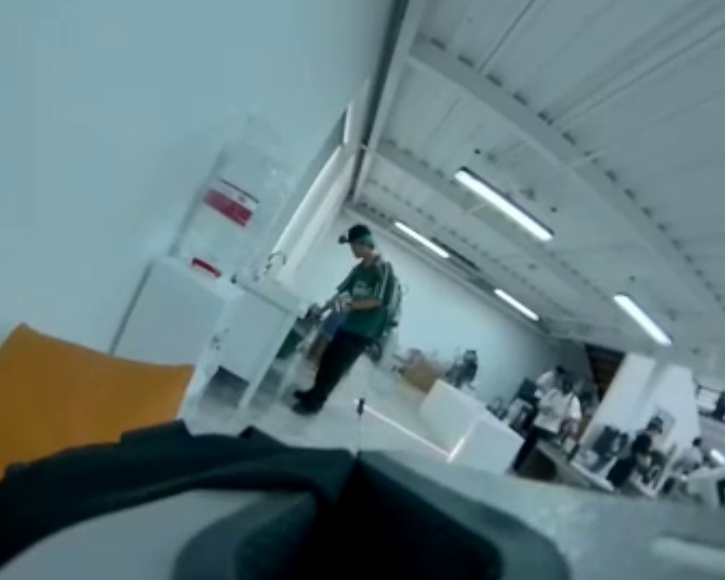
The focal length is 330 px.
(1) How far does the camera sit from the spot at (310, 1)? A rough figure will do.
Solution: Approx. 89 cm
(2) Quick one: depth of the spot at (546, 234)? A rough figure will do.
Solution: Approx. 302 cm
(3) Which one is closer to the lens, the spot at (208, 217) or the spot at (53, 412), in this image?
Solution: The spot at (53, 412)
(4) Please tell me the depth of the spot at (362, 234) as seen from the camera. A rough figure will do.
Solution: Approx. 258 cm
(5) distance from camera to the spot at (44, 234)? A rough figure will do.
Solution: Approx. 47 cm
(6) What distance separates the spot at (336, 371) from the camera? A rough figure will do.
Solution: Approx. 258 cm
